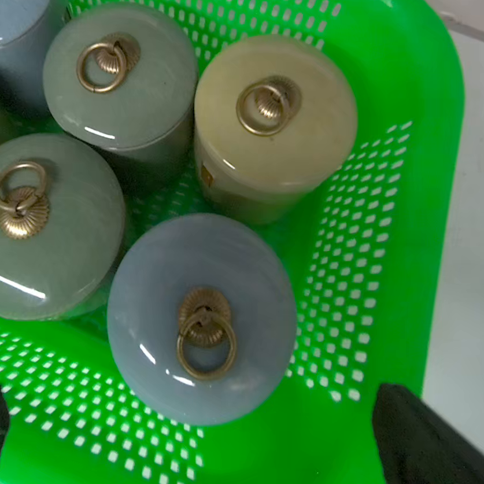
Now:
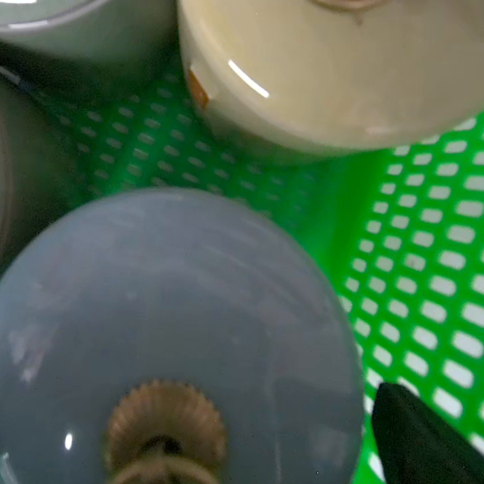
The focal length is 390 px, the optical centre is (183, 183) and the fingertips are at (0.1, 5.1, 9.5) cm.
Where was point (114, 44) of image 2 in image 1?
[162, 158]
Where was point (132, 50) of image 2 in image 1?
[169, 162]
